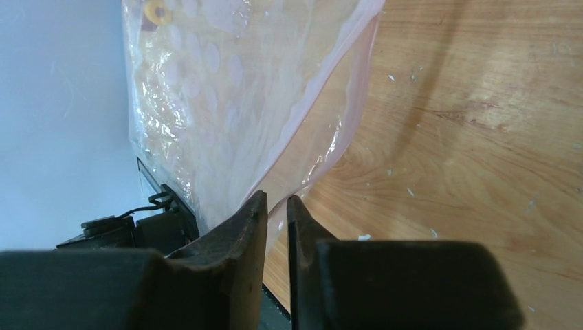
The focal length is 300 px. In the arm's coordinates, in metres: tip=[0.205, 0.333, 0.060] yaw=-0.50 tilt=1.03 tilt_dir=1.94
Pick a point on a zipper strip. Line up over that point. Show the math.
Zipper strip: at (306, 102)
Where the gripper would land: (339, 179)
Offset right in the picture ≈ -0.028 m
Offset up in the picture ≈ 0.044 m
Picture right, in the arm's axes = (cos(yaw), sin(yaw)) = (cos(-0.50), sin(-0.50)) = (0.878, -0.479)
Picture up, in the arm's axes = (-sin(yaw), cos(yaw)) = (0.479, 0.878)
Move = offset right × picture right + offset up × picture up = -0.028 × (0.878, -0.479) + 0.044 × (0.479, 0.878) = (-0.004, 0.052) m
Goal = tip + move = (0.205, 0.333) + (-0.004, 0.052) = (0.201, 0.385) m
Distance to move = √((-0.004)² + 0.052²) = 0.052 m
Lined up to begin with (within 0.02 m)? 0.052 ≥ 0.02, so no
